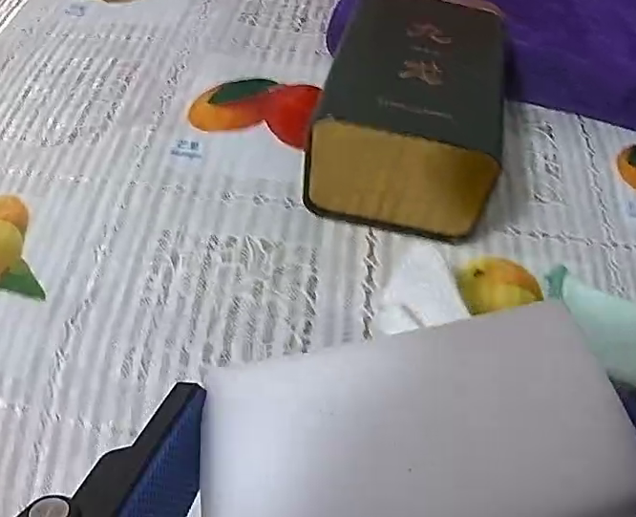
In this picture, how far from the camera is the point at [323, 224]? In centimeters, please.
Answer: 27.3 cm
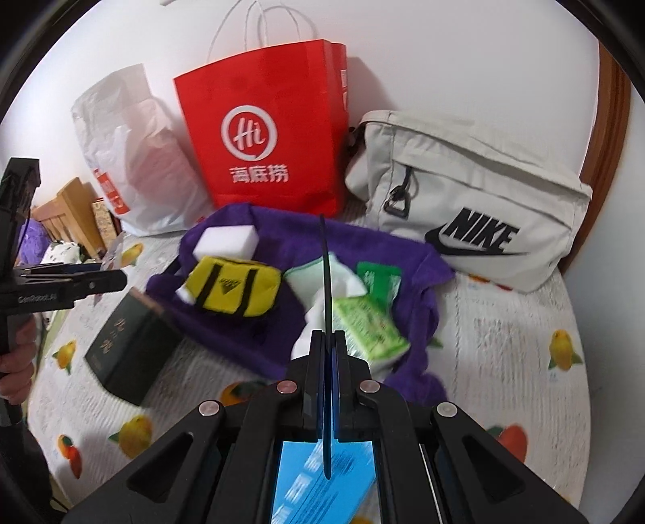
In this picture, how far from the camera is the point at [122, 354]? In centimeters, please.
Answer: 18.2 cm
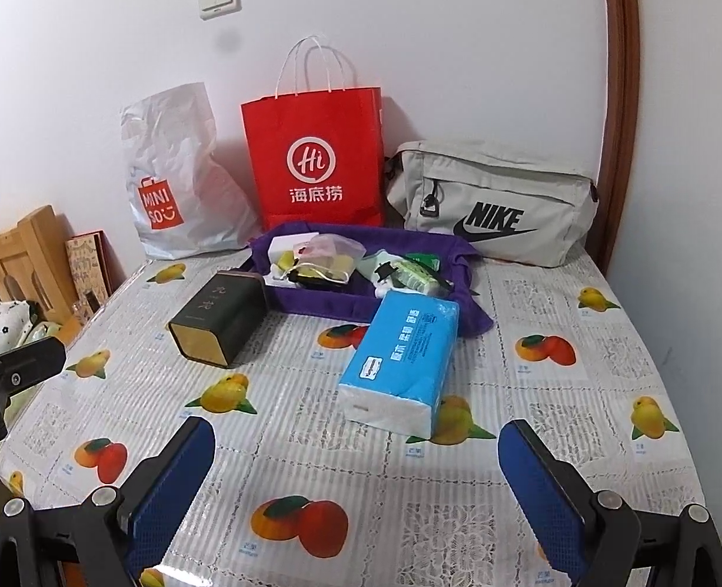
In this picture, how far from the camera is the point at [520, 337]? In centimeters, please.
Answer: 43.3 cm
